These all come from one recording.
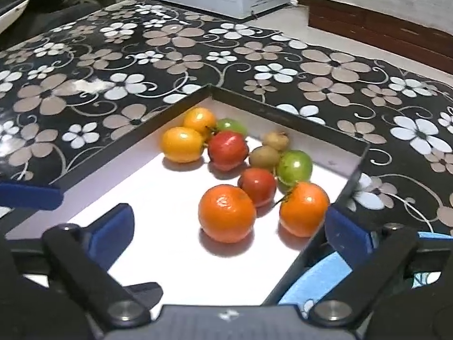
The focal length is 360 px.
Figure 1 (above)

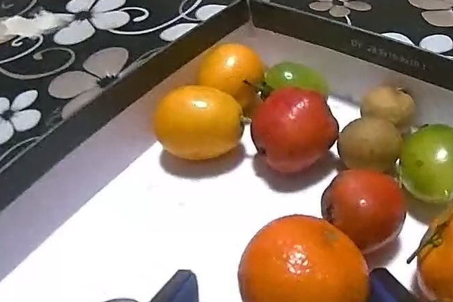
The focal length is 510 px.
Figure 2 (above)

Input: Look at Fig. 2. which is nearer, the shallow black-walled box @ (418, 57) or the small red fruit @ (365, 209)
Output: the small red fruit
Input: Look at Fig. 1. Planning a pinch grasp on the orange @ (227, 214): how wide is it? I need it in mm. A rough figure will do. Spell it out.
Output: forty millimetres
